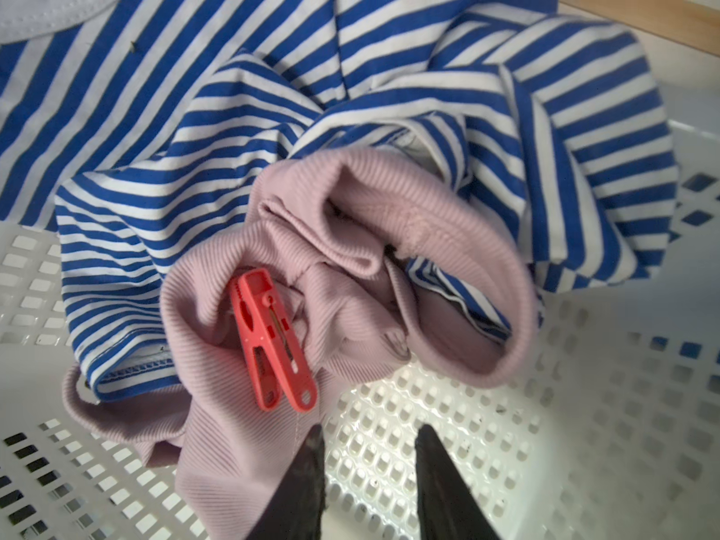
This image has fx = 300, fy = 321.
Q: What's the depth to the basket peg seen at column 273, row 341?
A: 111 millimetres
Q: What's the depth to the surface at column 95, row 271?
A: 163 millimetres
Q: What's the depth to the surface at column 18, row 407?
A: 174 millimetres
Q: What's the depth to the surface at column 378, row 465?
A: 189 millimetres
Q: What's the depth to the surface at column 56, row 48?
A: 121 millimetres
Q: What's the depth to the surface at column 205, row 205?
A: 139 millimetres
